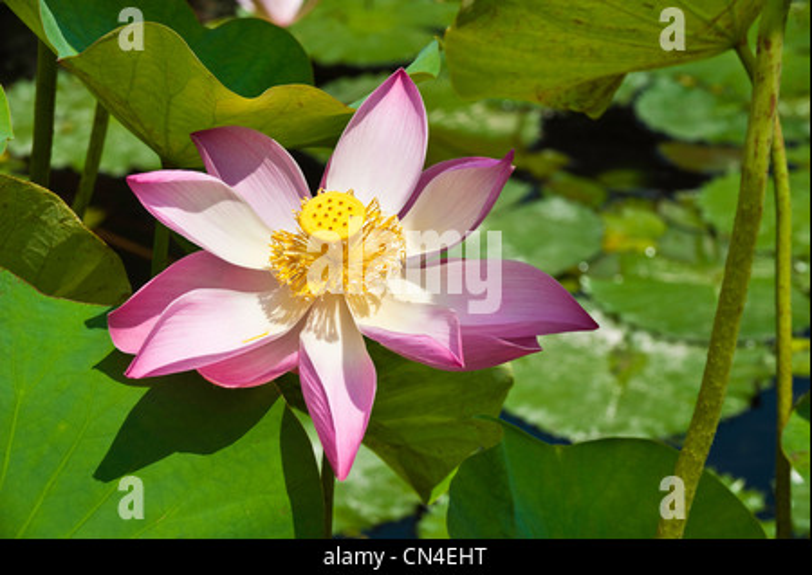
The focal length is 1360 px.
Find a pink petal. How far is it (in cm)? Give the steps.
Pixel: (502, 298)
Edges: (415, 280), (596, 323)
Size in pixels = sqrt((596 - 415)^2 + (323 - 280)^2) = 186 px
Physical size ≈ 7.6 cm
Distance from the camera = focal length * physical size / size in pixels = 1360 * 7.6 / 186 = 55.6 cm
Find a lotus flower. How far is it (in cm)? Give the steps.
Pixel: (332, 269)
Edges: (112, 312), (549, 276)
Size in pixels = sqrt((549 - 112)^2 + (312 - 276)^2) = 438 px
Physical size ≈ 18.6 cm
Distance from the camera = focal length * physical size / size in pixels = 1360 * 18.6 / 438 = 57.8 cm
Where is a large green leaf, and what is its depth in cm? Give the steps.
Pixel: (581, 492)
Edges: (452, 485), (751, 514)
Size in pixels = sqrt((751 - 452)^2 + (514 - 485)^2) = 300 px
Physical size ≈ 14.0 cm
Distance from the camera = focal length * physical size / size in pixels = 1360 * 14.0 / 300 = 63.5 cm
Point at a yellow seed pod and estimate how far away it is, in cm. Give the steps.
Pixel: (332, 215)
Edges: (300, 219), (365, 211)
Size in pixels = sqrt((365 - 300)^2 + (219 - 211)^2) = 65 px
Physical size ≈ 2.8 cm
Distance from the camera = focal length * physical size / size in pixels = 1360 * 2.8 / 65 = 58.6 cm
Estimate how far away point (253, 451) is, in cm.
56.3
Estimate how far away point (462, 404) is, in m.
0.672
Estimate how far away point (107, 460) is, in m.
0.547
